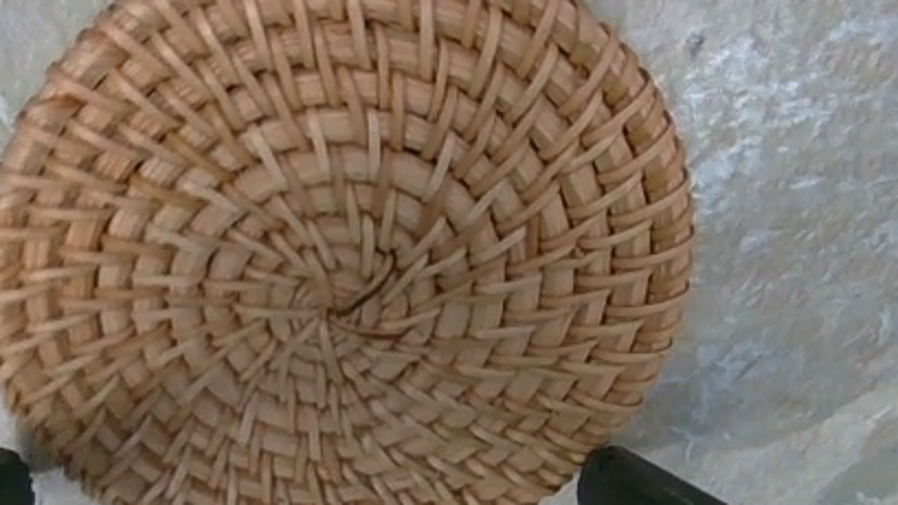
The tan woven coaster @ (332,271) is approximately 9.8 centimeters in width.
